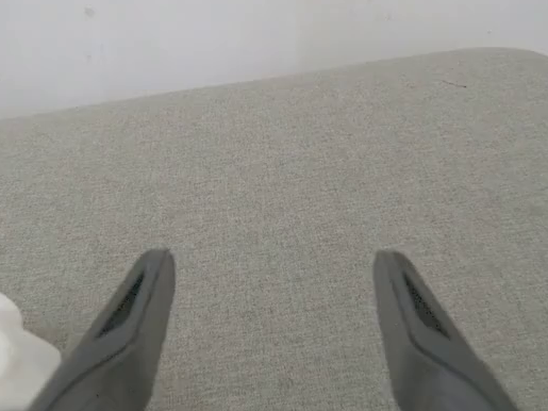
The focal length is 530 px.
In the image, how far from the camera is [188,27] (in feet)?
1.842

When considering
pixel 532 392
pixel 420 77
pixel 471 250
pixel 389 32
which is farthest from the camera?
pixel 389 32

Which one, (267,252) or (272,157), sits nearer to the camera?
(267,252)

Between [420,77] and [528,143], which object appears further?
[420,77]

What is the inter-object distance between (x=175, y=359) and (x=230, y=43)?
419 millimetres

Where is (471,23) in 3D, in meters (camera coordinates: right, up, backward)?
(0.226, 0.207, -0.591)

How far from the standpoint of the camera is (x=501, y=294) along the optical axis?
10.03 inches

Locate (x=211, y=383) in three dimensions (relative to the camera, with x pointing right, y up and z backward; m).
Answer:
(-0.028, -0.079, -0.232)

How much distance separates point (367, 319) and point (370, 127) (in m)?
0.175

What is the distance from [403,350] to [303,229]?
0.214 meters

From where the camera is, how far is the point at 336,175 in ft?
1.099

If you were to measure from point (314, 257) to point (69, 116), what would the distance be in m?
0.290

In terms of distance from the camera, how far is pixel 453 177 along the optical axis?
1.068ft

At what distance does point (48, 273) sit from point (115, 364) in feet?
0.765

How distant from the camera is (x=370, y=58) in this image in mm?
607

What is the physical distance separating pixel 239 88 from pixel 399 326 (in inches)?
15.79

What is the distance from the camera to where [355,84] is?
446 mm

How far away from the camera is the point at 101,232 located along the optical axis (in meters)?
0.311

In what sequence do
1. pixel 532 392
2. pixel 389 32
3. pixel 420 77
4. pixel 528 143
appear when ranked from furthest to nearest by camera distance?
1. pixel 389 32
2. pixel 420 77
3. pixel 528 143
4. pixel 532 392

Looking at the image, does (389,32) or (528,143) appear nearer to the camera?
(528,143)

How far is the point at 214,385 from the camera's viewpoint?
0.232 metres

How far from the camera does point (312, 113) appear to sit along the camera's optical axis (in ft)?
1.335

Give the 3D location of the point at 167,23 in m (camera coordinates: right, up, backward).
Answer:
(-0.114, 0.194, -0.557)
